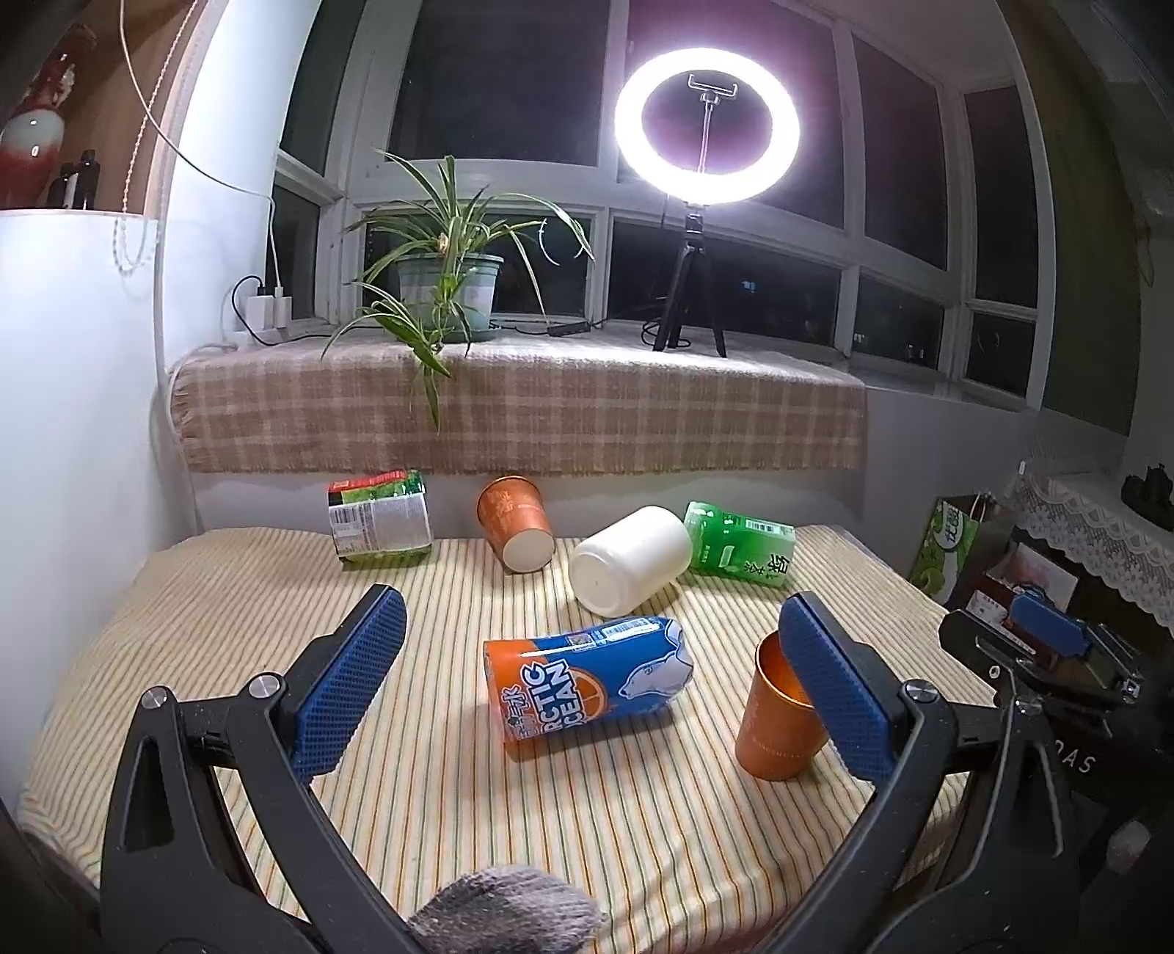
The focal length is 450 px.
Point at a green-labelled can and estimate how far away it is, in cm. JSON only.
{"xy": [378, 525], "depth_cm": 38.3}
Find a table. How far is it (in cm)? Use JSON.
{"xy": [221, 588], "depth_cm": 32.0}
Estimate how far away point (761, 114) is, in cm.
46.1
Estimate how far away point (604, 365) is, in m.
0.480
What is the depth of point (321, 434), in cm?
44.4
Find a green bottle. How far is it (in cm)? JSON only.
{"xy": [742, 544], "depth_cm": 41.8}
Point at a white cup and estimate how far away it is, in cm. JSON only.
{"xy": [632, 562], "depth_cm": 35.2}
